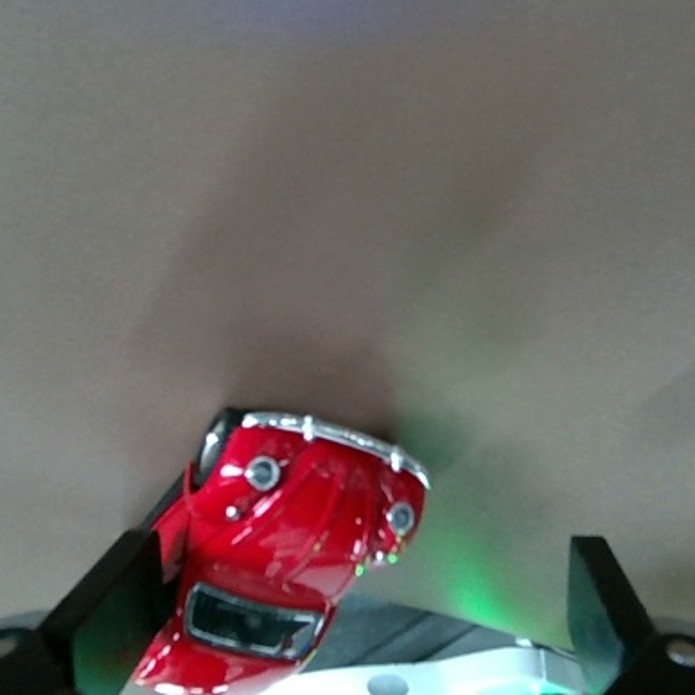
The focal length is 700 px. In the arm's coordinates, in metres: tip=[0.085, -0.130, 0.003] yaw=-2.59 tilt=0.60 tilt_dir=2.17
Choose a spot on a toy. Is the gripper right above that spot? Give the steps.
Toy: pixel (290, 554)
Going straight down, the gripper lands at: (372, 491)
Offset right in the picture ≈ -0.015 m
Offset up in the picture ≈ 0.023 m (measured parallel to the ground, though from here the point appears below the landing spot)
Picture right, in the arm's axes = (cos(yaw), sin(yaw)) = (cos(-2.59), sin(-2.59)) = (-0.852, -0.524)
Picture up, in the arm's axes = (-sin(yaw), cos(yaw)) = (0.524, -0.852)
Move = offset right · picture right + offset up · picture up = -0.015 · (-0.852, -0.524) + 0.023 · (0.524, -0.852) = (0.025, -0.012) m
Goal = tip + move = (0.085, -0.130) + (0.025, -0.012) = (0.110, -0.142) m
Distance to move = √(0.025² + (-0.012)²) = 0.028 m
Lined up (within 0.02 m)? 0.028 ≥ 0.02, so no
